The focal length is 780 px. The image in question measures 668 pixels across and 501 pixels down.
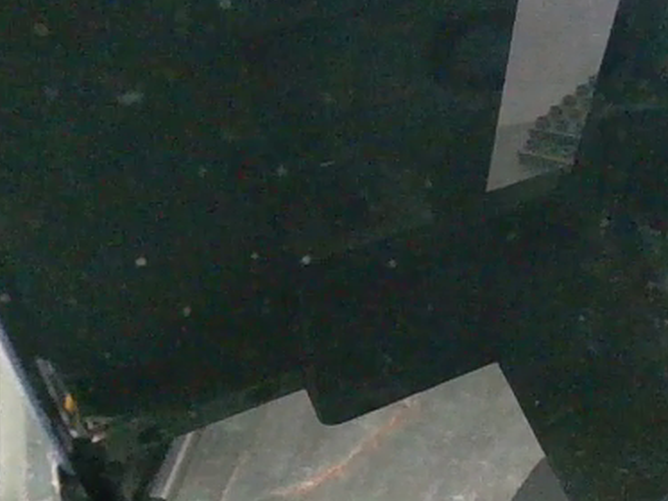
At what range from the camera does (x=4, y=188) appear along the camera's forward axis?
56mm

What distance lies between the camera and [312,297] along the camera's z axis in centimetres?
7.1

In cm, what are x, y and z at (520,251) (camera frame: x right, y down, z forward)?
(1.7, 0.0, 7.1)

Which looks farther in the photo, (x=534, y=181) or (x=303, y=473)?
(x=303, y=473)

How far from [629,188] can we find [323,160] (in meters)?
0.027

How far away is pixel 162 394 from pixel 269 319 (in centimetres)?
1.3

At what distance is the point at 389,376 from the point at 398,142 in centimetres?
2.9

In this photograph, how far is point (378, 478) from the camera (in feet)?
0.297

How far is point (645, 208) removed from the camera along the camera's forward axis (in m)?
0.068

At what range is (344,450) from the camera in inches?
3.40

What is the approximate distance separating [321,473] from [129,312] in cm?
3.4

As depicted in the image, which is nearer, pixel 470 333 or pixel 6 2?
pixel 6 2

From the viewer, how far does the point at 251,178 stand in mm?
61

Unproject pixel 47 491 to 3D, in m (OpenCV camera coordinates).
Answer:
(-0.029, 0.025, 0.080)

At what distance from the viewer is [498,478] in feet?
0.306

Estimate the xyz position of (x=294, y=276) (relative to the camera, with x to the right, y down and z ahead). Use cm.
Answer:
(-0.3, 0.2, 6.9)

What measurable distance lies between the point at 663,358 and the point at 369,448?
0.034 meters

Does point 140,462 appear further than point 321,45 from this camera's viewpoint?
Yes

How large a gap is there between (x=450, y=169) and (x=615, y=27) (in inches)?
0.65

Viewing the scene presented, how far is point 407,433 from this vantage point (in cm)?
8.6

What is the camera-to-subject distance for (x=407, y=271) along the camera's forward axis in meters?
0.071
